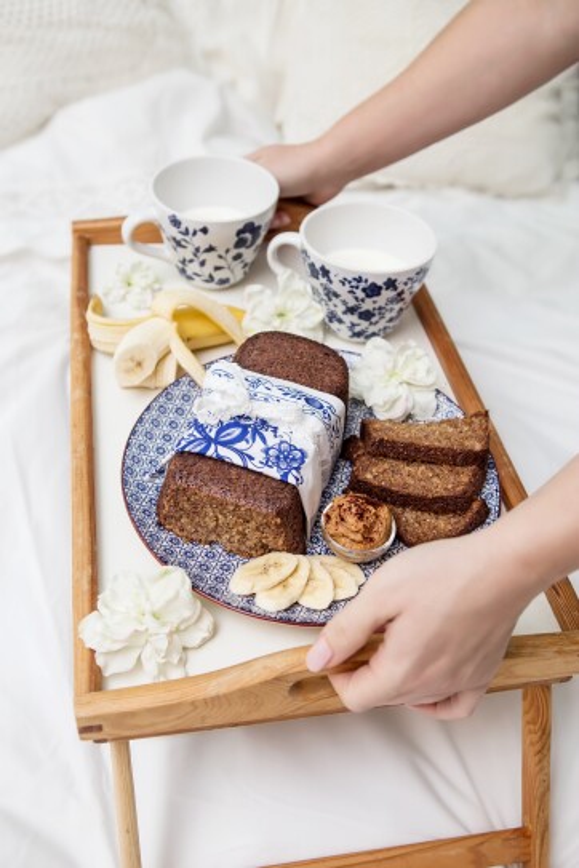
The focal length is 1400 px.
Prompt: Now determine: the white teacup with blue floral pattern at column 360, row 262 or the blue and white patterned plate, which is farther from the camera?
Response: the white teacup with blue floral pattern

Prompt: What is the distance between the camera and the blue and white patterned napkin, in millimetres?
Response: approximately 986mm

Prompt: How much distance separates the camera from the surface at column 19, row 309, in millimetres?
Response: approximately 1330mm

